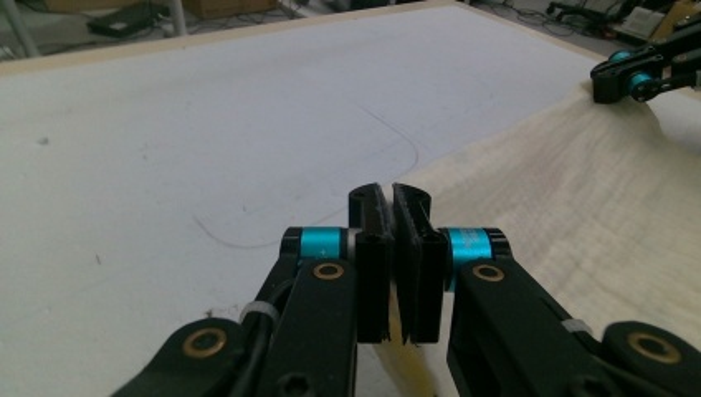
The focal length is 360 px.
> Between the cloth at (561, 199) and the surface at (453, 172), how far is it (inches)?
around 2.6 inches
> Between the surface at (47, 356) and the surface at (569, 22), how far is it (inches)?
around 142.7 inches
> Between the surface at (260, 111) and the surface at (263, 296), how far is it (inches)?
around 8.1 inches
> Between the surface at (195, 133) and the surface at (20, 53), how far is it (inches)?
around 71.0 inches
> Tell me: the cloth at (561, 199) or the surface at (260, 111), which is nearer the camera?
the cloth at (561, 199)
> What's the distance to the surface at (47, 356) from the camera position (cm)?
around 12.4 centimeters
